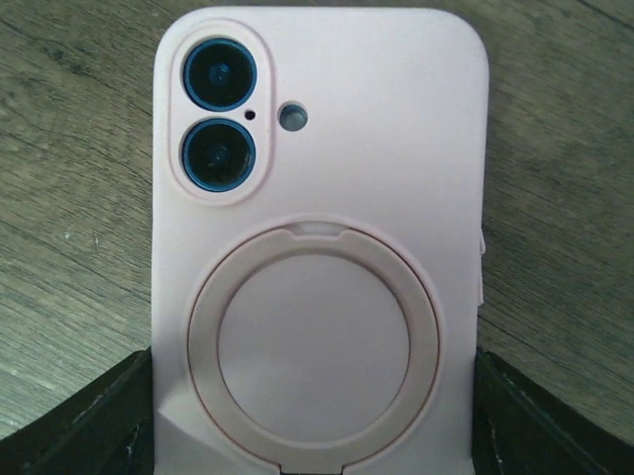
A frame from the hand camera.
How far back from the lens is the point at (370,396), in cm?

8.4 cm

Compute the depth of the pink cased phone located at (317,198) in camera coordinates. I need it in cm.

8.3 cm

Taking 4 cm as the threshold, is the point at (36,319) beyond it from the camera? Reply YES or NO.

YES

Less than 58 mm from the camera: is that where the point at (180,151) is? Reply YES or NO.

NO

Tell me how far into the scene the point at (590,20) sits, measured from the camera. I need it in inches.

3.9 in

